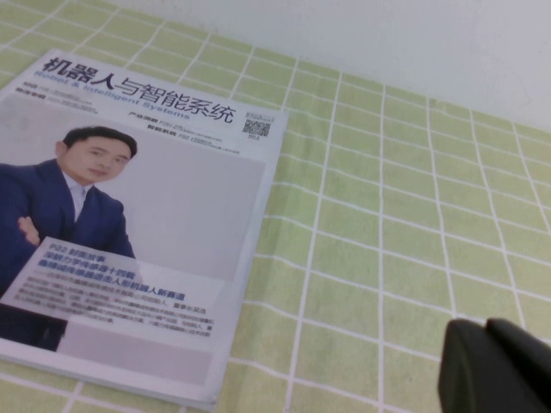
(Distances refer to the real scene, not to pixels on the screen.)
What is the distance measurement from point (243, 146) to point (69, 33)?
8.53 inches

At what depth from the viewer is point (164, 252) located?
309 millimetres

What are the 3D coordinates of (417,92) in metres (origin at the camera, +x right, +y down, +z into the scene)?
(0.162, -0.141, 0.573)

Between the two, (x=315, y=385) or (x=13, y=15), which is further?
(x=13, y=15)

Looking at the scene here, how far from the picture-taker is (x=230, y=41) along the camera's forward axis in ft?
1.833

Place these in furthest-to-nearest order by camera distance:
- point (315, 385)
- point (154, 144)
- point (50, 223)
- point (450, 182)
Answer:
point (450, 182)
point (154, 144)
point (50, 223)
point (315, 385)

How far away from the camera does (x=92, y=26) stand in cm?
50.9

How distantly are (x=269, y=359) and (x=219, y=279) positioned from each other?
5.7 cm

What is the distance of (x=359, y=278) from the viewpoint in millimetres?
336

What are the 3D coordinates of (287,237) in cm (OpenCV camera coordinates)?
(1.2, 1.2, 34.8)

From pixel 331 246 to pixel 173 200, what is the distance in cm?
11.1

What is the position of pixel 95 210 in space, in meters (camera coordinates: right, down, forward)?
(-0.108, -0.006, 0.322)

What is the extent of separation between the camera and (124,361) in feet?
0.821

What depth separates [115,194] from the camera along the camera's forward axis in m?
0.337

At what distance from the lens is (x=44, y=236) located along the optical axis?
0.297 metres

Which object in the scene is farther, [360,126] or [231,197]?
[360,126]

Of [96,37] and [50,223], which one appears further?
[96,37]

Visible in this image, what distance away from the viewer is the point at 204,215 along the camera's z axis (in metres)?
0.341

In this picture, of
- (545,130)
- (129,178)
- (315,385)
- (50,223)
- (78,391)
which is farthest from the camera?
(545,130)

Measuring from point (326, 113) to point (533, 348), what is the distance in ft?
1.387

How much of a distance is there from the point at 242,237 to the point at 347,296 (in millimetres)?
76

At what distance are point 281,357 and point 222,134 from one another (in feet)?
0.681

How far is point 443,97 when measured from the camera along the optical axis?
572 mm
